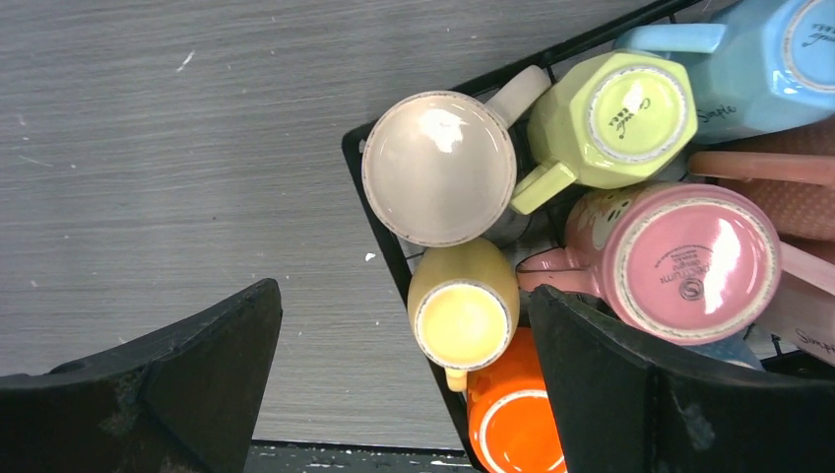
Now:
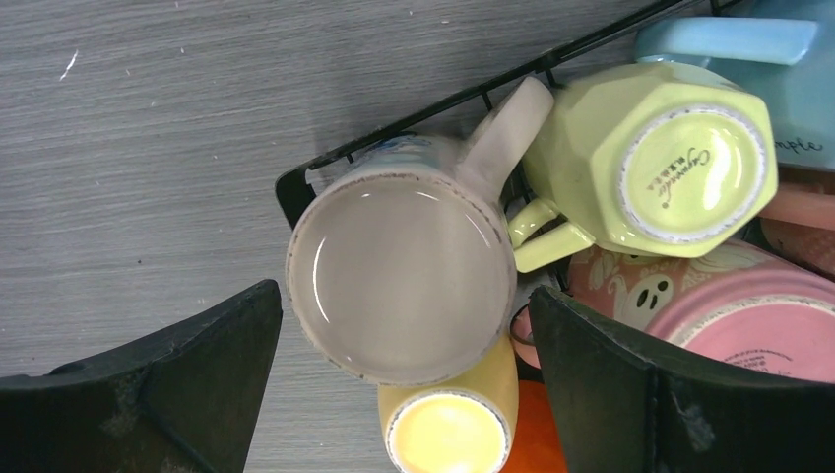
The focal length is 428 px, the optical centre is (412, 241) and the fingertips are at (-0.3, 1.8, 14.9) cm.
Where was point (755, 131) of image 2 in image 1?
[678, 84]
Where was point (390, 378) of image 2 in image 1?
[426, 238]
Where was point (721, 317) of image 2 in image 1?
[661, 215]
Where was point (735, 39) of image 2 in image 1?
[674, 37]
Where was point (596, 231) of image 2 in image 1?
[575, 159]
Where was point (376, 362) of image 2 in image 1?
[417, 227]
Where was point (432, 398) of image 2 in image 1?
[453, 287]
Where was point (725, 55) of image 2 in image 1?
[670, 48]
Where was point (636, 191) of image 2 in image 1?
[601, 126]
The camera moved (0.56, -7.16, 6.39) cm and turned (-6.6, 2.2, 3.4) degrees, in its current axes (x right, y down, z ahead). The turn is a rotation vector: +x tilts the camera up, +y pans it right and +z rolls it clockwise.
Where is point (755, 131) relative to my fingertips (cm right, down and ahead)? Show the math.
In image 1: (678, 84)
Lens distortion: small
With the camera's turn undone = (678, 84) rotated by (6.6, -2.2, -3.4) degrees = (657, 14)
Disparity in y = 14 - 131 = -117 px
Pixels from centre = 14 - 241 = -227 px
Depth = (focal length * move down - pixels from centre * move ahead) / disparity = (428 * (-7.16) - (-227) * 6.39) / (-117) = (-3064.48 - (-1450.53)) / (-117) = -1613.95 / (-117) = 13.8 cm
Right of the camera ~ 11.3 cm
Down from the camera ~ -3.6 cm
From the fingertips = (right, down, depth) - fingertips = (11.3, -3.6, 13.8) - (-0.3, 1.8, 14.9) = (11.6, -5.4, -1.1) cm
Between the fingers? no
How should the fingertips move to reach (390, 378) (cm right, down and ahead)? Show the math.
In image 1: (426, 238)
Lens distortion: small
With the camera's turn undone = (426, 238) rotated by (6.6, -2.2, -3.4) degrees = (408, 188)
Disparity in y = 188 - 378 = -190 px
Pixels from centre = 188 - 241 = -53 px
Depth = (focal length * move down - pixels from centre * move ahead) / disparity = (428 * (-7.16) - (-53) * 6.39) / (-190) = (-3064.48 - (-338.67)) / (-190) = -2725.81 / (-190) = 14.3 cm
Right of the camera = (x - centre x) * depth / focal length = (390 - 412) * 14.3 / 428 = -0.7 cm
Down from the camera = (y - centre y) * depth / focal length = (378 - 241) * 14.3 / 428 = 4.6 cm
From the fingertips = (right, down, depth) - fingertips = (-0.7, 4.6, 14.3) - (-0.3, 1.8, 14.9) = (-0.4, 2.8, -0.6) cm
Between the fingers? maybe
